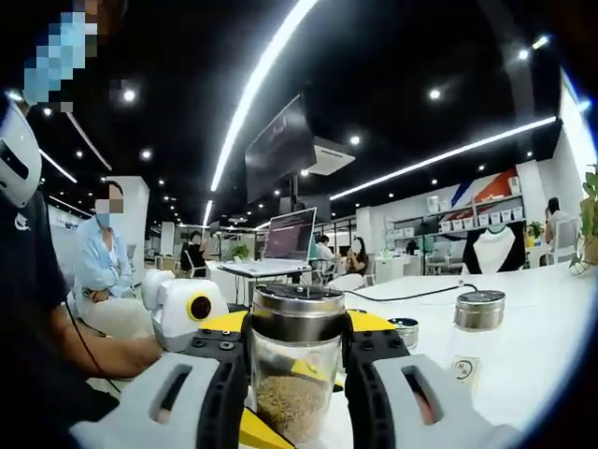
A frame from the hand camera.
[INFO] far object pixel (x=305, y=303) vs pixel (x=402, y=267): pixel (x=402, y=267)
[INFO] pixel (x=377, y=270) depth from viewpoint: 2.756 metres
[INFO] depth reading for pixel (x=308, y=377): 0.081 metres
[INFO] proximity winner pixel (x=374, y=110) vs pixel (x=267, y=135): pixel (x=267, y=135)
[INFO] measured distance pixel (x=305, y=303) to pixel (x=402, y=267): 3.240 metres
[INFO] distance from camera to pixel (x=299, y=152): 0.717 metres
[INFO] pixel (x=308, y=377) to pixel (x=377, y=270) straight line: 2.990 metres
